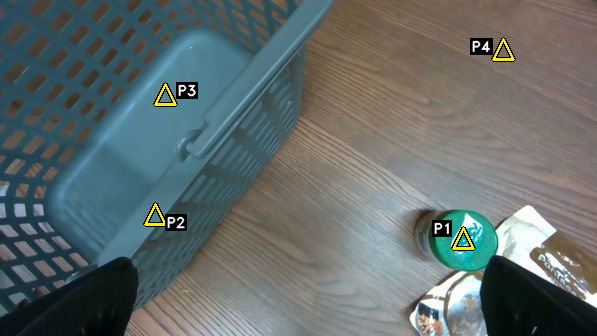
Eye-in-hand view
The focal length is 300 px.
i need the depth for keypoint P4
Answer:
That's 44cm.
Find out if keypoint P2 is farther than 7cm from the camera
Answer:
Yes
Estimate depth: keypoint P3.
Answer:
Roughly 44cm from the viewpoint.
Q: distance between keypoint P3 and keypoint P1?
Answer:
Estimated: 43cm.
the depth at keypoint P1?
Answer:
Roughly 32cm from the viewpoint.
